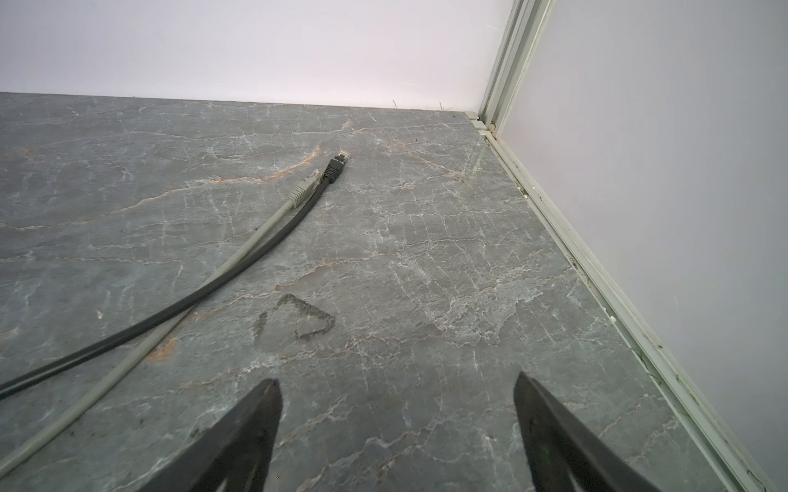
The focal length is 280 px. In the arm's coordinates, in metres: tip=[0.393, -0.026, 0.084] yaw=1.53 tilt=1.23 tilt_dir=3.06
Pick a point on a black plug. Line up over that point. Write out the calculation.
Black plug: pixel (337, 164)
Where the gripper would land: (382, 439)
Offset right in the picture ≈ -0.053 m
Offset up in the picture ≈ 0.214 m
Picture right, in the arm's axes = (cos(yaw), sin(yaw)) = (cos(1.53), sin(1.53)) = (0.041, 0.999)
Picture up, in the arm's axes = (-sin(yaw), cos(yaw)) = (-0.999, 0.041)
Move = offset right × picture right + offset up × picture up = -0.053 × (0.041, 0.999) + 0.214 × (-0.999, 0.041) = (-0.216, -0.044) m
Goal = tip + move = (0.393, -0.026) + (-0.216, -0.044) = (0.177, -0.070) m
Length of the move = √((-0.216)² + (-0.044)²) = 0.220 m
Lined up before the move (within 0.02 m)? 0.220 ≥ 0.02, so no
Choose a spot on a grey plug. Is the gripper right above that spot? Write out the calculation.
Grey plug: pixel (304, 187)
Where the gripper would land: (382, 439)
Offset right in the picture ≈ -0.080 m
Offset up in the picture ≈ 0.184 m
Picture right, in the arm's axes = (cos(yaw), sin(yaw)) = (cos(1.53), sin(1.53)) = (0.041, 0.999)
Picture up, in the arm's axes = (-sin(yaw), cos(yaw)) = (-0.999, 0.041)
Move = offset right × picture right + offset up × picture up = -0.080 × (0.041, 0.999) + 0.184 × (-0.999, 0.041) = (-0.187, -0.072) m
Goal = tip + move = (0.393, -0.026) + (-0.187, -0.072) = (0.206, -0.098) m
Length of the move = √((-0.187)² + (-0.072)²) = 0.200 m
Lined up (within 0.02 m)? 0.200 ≥ 0.02, so no
